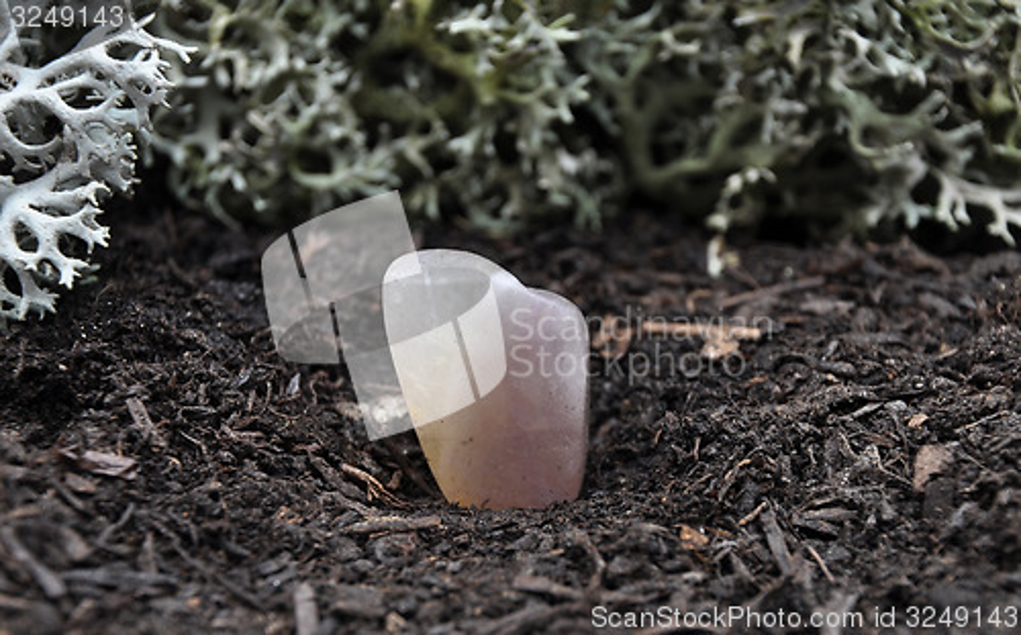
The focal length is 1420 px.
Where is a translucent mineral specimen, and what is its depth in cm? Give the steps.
Pixel: (491, 378)
Opposite edges: (429, 252), (548, 505)
Size in the image = √((548 − 429)² + (505 − 252)²) = 280 px
Actual size ≈ 2.6 cm
Depth = focal length × actual size / size in the image = 1420 × 2.6 / 280 = 13.2 cm
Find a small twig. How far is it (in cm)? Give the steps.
Pixel: (699, 329)
Opposite edges: (640, 327), (760, 333)
Size in the image = √((760 − 640)² + (333 − 327)²) = 120 px
Actual size ≈ 1.2 cm
Depth = focal length × actual size / size in the image = 1420 × 1.2 / 120 = 14.2 cm
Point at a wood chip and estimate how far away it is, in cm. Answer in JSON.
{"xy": [101, 462], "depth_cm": 11.5}
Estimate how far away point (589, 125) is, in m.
0.17
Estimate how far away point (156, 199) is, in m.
0.16
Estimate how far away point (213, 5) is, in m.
0.15
